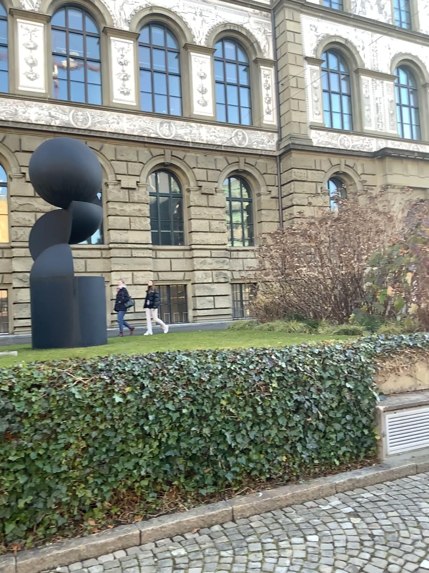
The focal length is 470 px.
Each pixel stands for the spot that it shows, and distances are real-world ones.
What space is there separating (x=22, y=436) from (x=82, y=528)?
0.80 m

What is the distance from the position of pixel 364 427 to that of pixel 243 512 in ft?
5.33

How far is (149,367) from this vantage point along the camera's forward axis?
3.94 metres

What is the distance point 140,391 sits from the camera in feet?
12.4

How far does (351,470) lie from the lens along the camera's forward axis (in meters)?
4.37

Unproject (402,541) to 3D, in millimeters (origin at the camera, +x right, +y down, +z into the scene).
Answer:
(1269, 1755, 3193)

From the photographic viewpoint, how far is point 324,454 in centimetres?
438

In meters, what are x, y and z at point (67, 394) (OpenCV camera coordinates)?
(-1.09, 0.84, 3.52)

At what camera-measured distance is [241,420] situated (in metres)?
4.10

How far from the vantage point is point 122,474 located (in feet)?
11.8

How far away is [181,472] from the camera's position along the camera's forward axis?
12.5 ft

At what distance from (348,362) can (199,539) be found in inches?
87.8

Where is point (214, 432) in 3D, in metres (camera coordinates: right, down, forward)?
(0.01, 1.26, 3.95)

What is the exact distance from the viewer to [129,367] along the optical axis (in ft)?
12.6

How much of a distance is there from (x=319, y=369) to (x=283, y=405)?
1.81 ft

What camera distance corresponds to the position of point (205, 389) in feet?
13.2

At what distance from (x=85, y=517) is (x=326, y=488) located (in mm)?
1985
